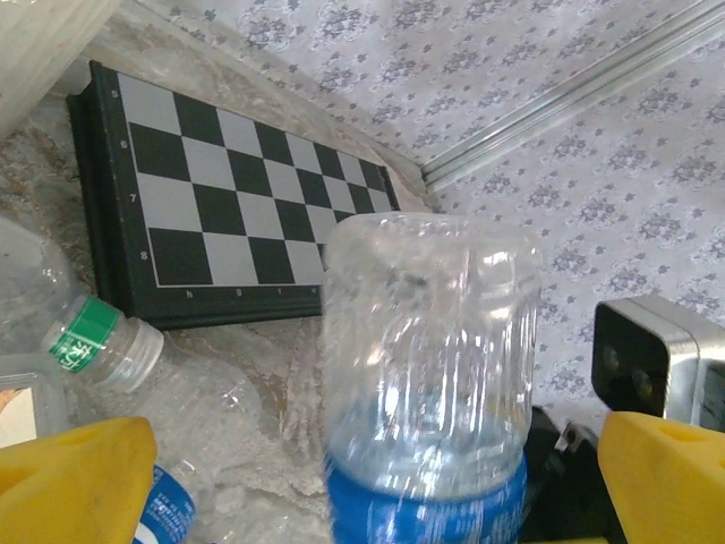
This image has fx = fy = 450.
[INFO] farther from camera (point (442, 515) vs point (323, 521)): Point (323, 521).
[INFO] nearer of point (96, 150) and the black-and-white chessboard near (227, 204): Point (96, 150).
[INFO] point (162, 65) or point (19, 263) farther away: Point (162, 65).
